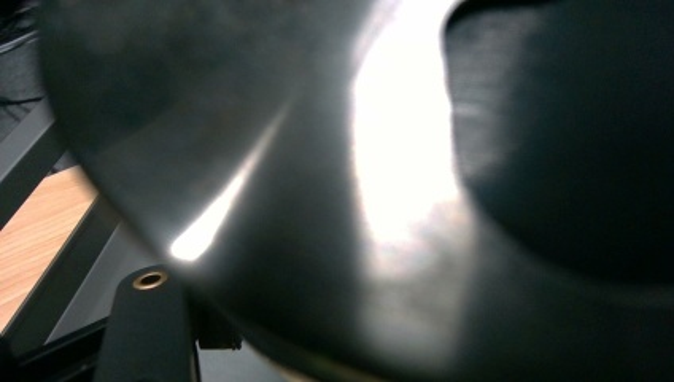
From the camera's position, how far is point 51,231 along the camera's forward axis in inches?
11.71

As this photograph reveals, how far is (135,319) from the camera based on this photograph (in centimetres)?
6.8
